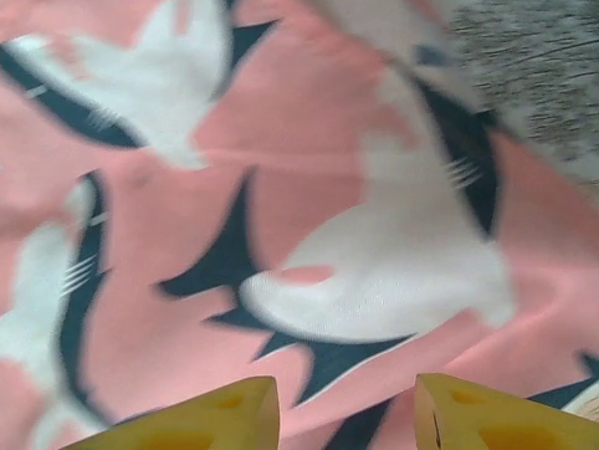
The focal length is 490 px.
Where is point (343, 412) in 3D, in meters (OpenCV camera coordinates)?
(0.014, 0.060, 0.156)

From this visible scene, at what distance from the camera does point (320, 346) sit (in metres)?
0.16

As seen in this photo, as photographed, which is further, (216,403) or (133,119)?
(133,119)

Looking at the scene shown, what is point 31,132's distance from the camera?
0.22 meters

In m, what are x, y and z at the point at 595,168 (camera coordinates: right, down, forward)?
(0.108, -0.020, 0.167)

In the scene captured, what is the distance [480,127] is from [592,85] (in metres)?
0.04

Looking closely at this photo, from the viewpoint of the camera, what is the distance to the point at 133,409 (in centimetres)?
16.9

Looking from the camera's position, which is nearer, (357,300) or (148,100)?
(357,300)

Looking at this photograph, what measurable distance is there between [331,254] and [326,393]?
0.147 feet

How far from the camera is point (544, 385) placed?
15.6 centimetres

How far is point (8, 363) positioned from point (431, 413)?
0.642ft

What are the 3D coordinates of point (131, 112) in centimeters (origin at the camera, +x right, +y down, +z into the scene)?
(-7.2, -4.9, 21.4)

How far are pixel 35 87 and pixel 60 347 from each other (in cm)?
11.2

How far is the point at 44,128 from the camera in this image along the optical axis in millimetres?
222

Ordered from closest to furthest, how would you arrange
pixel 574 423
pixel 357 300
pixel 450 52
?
pixel 574 423 → pixel 357 300 → pixel 450 52

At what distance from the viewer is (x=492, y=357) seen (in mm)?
157

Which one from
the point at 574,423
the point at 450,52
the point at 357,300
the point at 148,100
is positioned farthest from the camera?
the point at 148,100

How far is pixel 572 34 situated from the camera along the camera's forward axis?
168mm

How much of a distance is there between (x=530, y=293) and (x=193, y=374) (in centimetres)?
11.4

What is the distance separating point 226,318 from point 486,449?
11.3 centimetres

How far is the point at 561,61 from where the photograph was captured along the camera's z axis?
0.556ft

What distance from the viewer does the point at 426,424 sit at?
83mm
